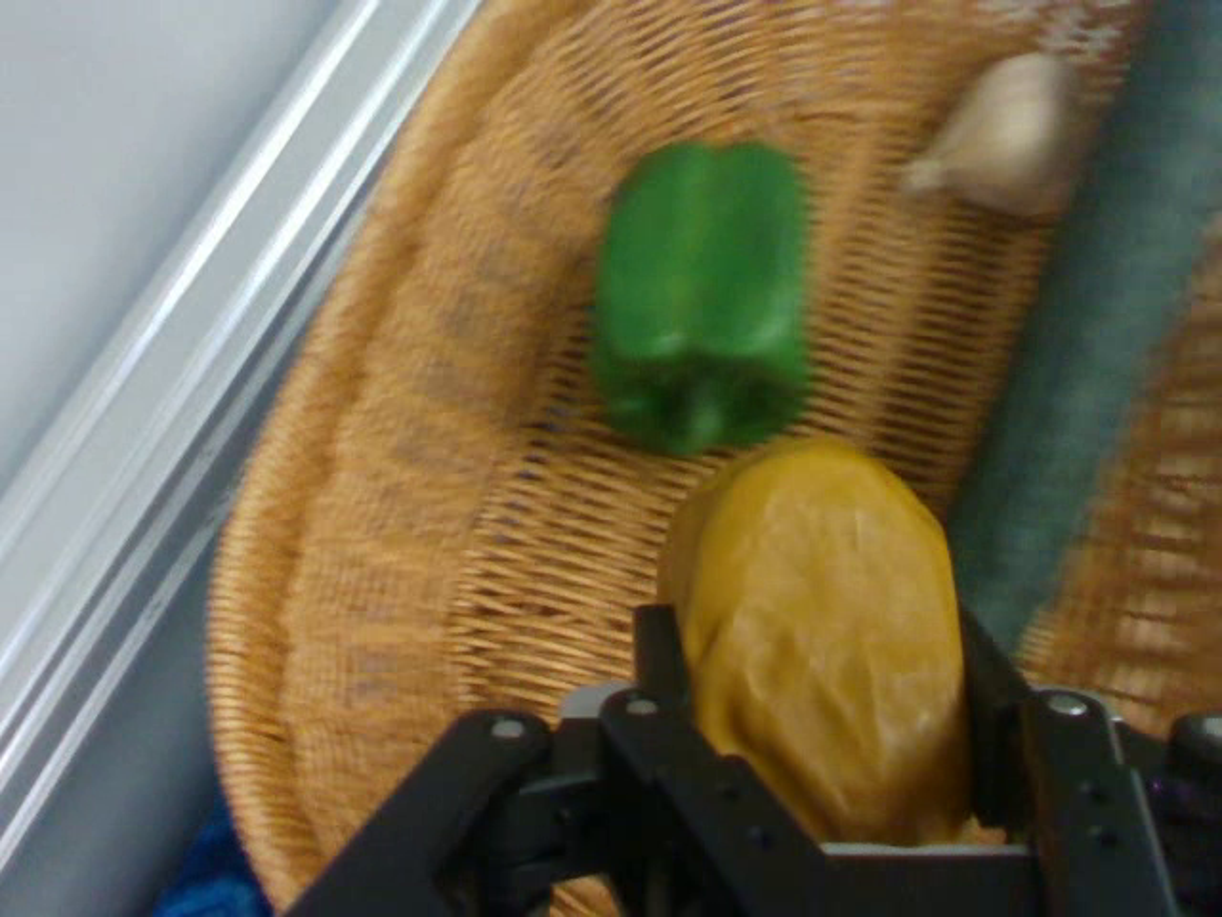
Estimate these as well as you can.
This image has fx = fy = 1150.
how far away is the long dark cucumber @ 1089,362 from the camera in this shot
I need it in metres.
0.289 metres
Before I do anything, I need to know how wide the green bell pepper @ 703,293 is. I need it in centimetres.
5.8 centimetres
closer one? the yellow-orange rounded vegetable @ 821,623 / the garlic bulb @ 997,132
the yellow-orange rounded vegetable
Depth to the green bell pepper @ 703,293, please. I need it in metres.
0.310 metres
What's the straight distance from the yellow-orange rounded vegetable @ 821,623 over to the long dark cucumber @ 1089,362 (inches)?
6.6 inches
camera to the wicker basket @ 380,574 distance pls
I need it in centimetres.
34.5 centimetres
